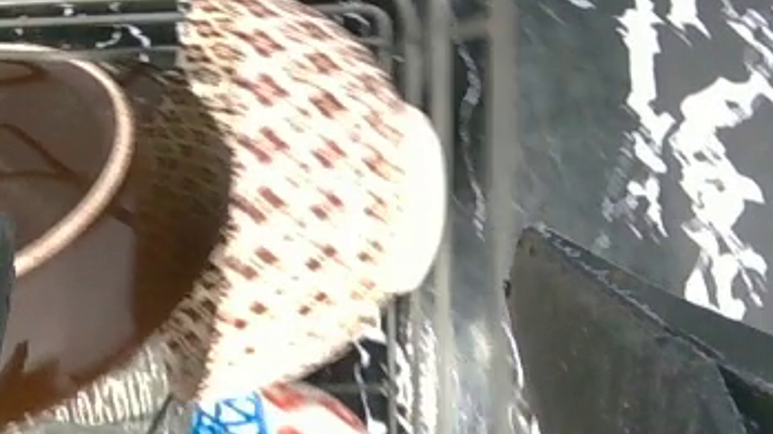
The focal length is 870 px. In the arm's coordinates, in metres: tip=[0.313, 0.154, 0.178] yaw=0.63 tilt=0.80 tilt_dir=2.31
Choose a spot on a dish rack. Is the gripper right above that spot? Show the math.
Dish rack: pixel (428, 3)
Going straight down, the gripper lands at: (273, 214)
Gap right in the picture ≈ 0.042 m
Gap up in the picture ≈ 0.052 m
Picture right, in the arm's axes = (cos(yaw), sin(yaw)) = (cos(0.63), sin(0.63)) = (0.808, 0.589)
Picture up, in the arm's axes = (-sin(yaw), cos(yaw)) = (-0.589, 0.808)
Move = gap right * picture right + gap up * picture up = 0.042 * (0.808, 0.589) + 0.052 * (-0.589, 0.808) = (0.003, 0.067) m
Goal = tip + move = (0.313, 0.154) + (0.003, 0.067) = (0.316, 0.221) m
Distance to move = sqrt(0.003^2 + 0.067^2) = 0.067 m
Lined up (within 0.02 m)? 0.067 >= 0.02, so no
